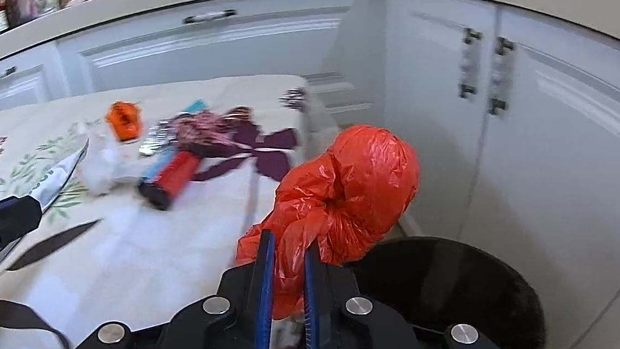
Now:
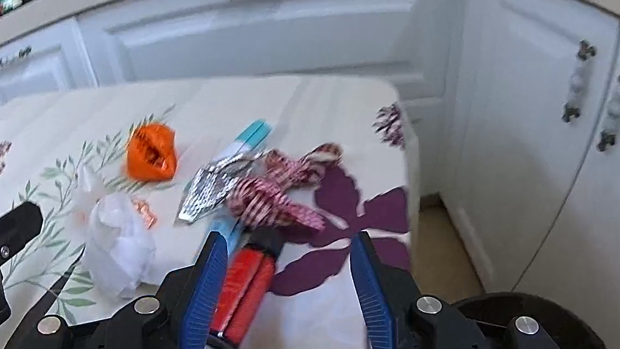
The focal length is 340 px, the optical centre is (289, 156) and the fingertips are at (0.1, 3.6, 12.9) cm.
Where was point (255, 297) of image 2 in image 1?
[182, 174]
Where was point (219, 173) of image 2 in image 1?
[170, 126]
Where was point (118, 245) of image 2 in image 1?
[101, 153]
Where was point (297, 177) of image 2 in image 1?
[219, 123]
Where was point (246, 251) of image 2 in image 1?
[179, 153]
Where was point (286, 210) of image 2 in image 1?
[209, 136]
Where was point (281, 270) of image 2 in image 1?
[203, 169]
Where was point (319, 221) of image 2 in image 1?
[229, 142]
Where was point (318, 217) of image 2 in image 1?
[230, 142]
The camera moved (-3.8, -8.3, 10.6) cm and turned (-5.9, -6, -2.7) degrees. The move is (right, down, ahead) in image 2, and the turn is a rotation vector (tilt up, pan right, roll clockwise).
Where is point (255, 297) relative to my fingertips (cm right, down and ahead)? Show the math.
In image 1: (182, 174)
Lens distortion: small
With the camera's turn undone = (182, 174) rotated by (5.9, 6, 2.7) degrees = (220, 135)
Parallax in y = 135 - 297 = -162 px
Pixels from centre = 135 - 156 = -21 px
Depth = (focal length × move down - pixels from centre × move ahead) / parallax = (340 × (-8.3) - (-21) × 10.6) / (-162) = (-2822 - (-222.6)) / (-162) = -2599.4 / (-162) = 16.0 cm
Right of the camera ≈ -1.7 cm
Down from the camera ≈ 7.1 cm
From the fingertips = (right, down, depth) - fingertips = (-1.7, 7.1, 16.0) - (0.1, 3.6, 12.9) = (-1.8, 3.5, 3.1) cm
Between the fingers? no
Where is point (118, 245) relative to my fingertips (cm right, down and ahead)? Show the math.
In image 1: (101, 153)
Lens distortion: too large to triangulate
Depth ≈ 15.1 cm
Right of the camera ≈ -8.6 cm
Down from the camera ≈ 4.5 cm
From the fingertips = (right, down, depth) - fingertips = (-8.6, 4.5, 15.1) - (0.1, 3.6, 12.9) = (-8.7, 0.9, 2.2) cm
Between the fingers? no
